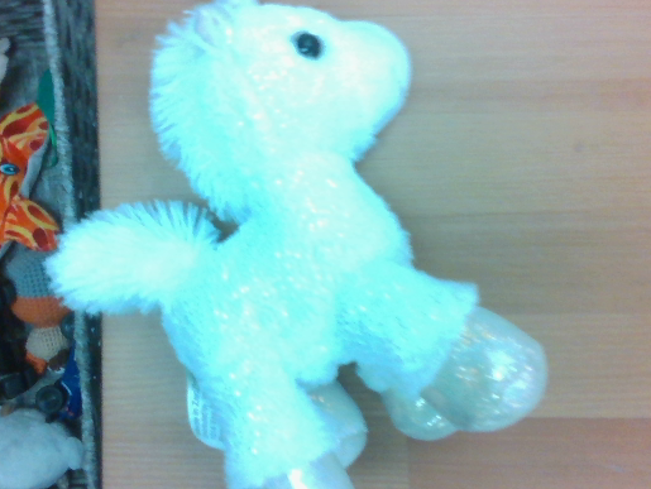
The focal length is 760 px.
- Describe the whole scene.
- A pale, sparkly plush horse with shiny hooves lies on its side on a light wood-grain surface. Along the left edge is a dark woven basket holding assorted things, including something orange with a flame-like pattern, a knitted-looking item and a fluffy greyish-white object.
- What is the depth value of the white fluffy stuffed toy located at <297, 254>?
- about 26.5 centimetres
- So how far away from us is the spot at pixel <426, 310> in this picture?
- about 24.9 centimetres
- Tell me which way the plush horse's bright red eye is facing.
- The visible eye is black, not red, and it faces up toward the camera.
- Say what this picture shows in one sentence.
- A fluffy pale blue-white plush toy that looks like a horse lies on a wooden surface beside a dark woven basket of other items.
- Check whether the distance from the camera to the spot at pixel <534, 115> is below 78 centimetres. Return a boolean.
- true
